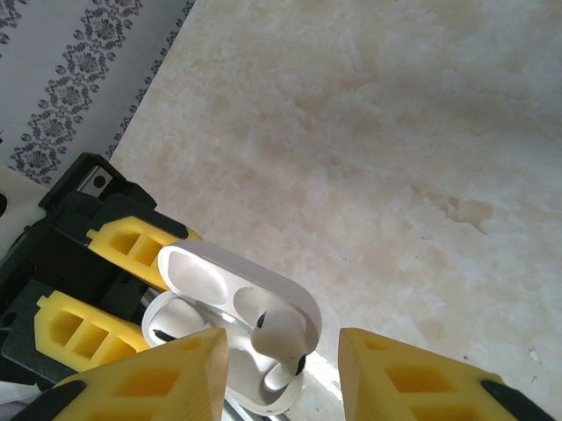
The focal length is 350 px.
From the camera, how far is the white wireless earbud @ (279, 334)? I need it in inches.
About 3.9 inches.

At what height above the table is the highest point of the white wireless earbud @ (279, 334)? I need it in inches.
About 10.6 inches.

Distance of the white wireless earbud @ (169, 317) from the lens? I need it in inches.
About 4.5 inches.

